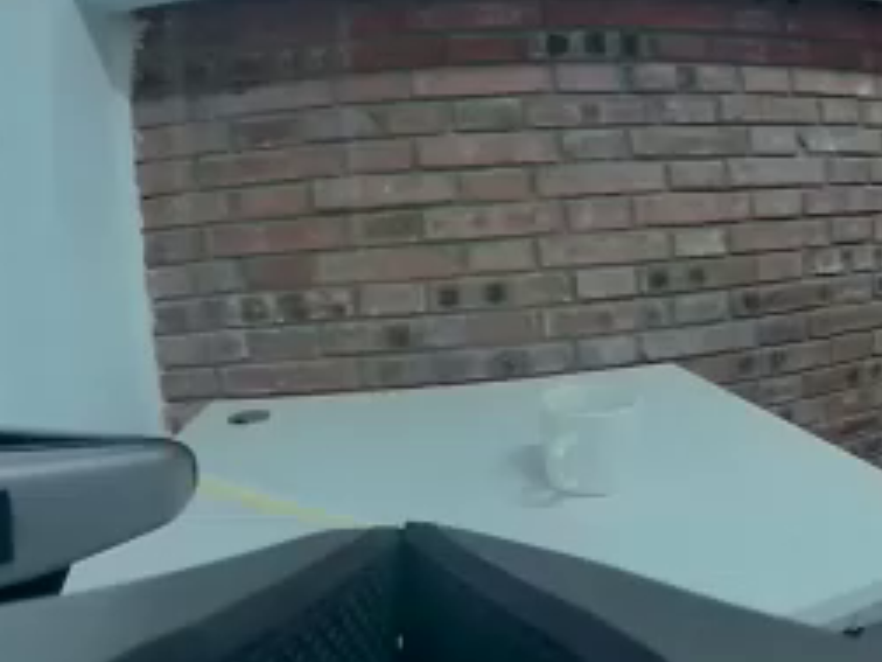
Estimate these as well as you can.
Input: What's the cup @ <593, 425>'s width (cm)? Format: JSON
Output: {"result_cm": 8.2}
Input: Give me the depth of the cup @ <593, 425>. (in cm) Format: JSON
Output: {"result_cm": 46.1}
